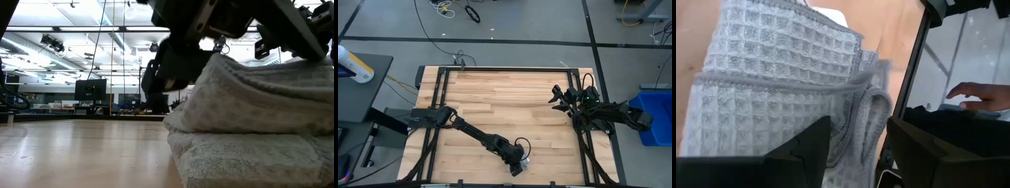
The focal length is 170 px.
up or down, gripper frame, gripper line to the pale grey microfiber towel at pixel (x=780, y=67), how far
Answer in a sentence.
From the hand camera's perspective, the pale grey microfiber towel at pixel (x=780, y=67) is offset from the gripper centerline by 38 millimeters up.

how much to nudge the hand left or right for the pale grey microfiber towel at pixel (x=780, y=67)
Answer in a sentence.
The side offset from the fingertips to the pale grey microfiber towel at pixel (x=780, y=67) works out to 44 millimeters to the left.

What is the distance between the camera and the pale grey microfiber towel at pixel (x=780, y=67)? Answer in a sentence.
The pale grey microfiber towel at pixel (x=780, y=67) lies at roughly 90 millimeters from the camera.

